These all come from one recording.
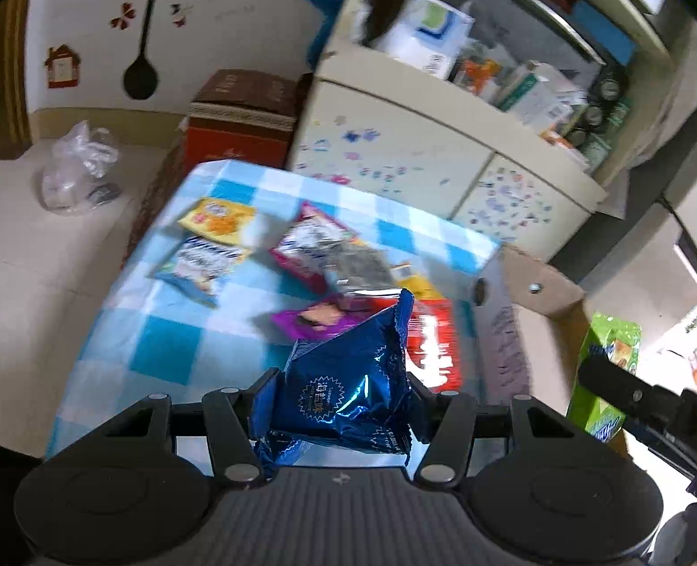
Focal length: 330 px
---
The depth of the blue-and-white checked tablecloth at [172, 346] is 9 inches.
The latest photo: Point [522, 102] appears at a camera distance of 14 inches.
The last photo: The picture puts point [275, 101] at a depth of 23 inches.
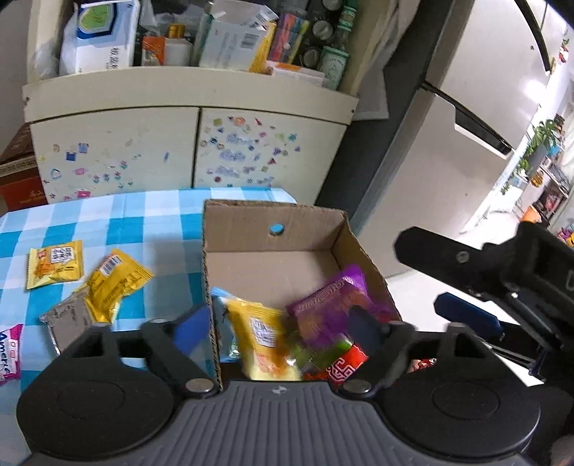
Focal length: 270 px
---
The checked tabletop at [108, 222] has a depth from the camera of 13 inches.
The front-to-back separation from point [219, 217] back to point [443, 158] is 6 inches.
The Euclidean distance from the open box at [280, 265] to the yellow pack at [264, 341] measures 6 inches.
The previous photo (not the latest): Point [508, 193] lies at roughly 19 inches from the camera.
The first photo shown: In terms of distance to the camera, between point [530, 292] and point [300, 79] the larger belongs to point [300, 79].
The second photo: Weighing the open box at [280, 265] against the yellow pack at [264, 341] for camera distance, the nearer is the yellow pack.
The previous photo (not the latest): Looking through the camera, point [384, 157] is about 17 inches away.
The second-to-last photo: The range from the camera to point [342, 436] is 4 inches.
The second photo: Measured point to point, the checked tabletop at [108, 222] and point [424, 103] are 21 inches apart.
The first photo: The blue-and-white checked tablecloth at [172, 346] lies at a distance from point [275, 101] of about 21 inches.
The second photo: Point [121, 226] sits 13 inches from the camera.
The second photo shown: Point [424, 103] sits 14 inches from the camera.
